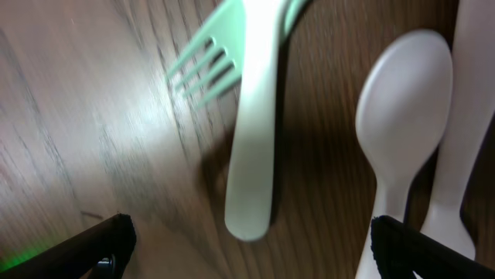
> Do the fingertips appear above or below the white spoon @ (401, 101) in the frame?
In the frame, the fingertips are below the white spoon @ (401, 101).
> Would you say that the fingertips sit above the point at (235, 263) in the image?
Yes.
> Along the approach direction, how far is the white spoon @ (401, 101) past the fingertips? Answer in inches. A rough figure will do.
The white spoon @ (401, 101): 1 in.
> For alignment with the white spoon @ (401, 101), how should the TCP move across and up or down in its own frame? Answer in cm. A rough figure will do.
Move the gripper 6 cm to the right and 4 cm up.
